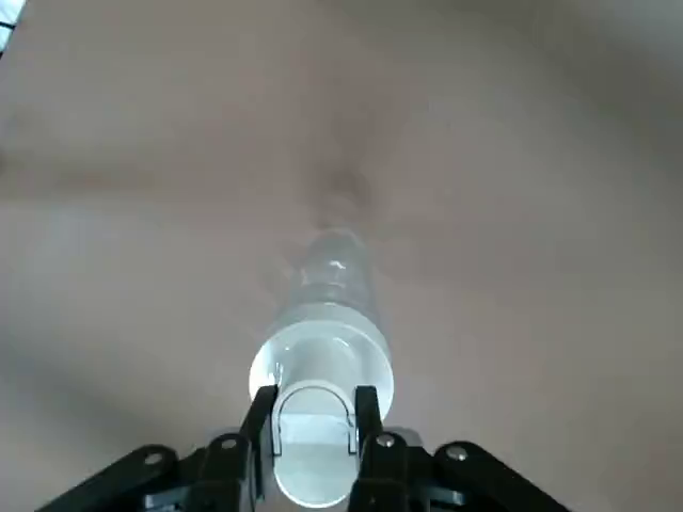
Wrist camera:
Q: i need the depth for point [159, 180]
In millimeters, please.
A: 436
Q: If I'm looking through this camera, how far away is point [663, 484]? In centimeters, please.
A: 48.1
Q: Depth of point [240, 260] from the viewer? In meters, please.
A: 0.450
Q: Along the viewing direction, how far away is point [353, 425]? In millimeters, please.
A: 134
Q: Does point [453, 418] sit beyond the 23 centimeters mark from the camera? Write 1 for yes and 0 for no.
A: 1
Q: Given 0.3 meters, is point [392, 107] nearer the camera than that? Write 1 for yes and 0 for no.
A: 0
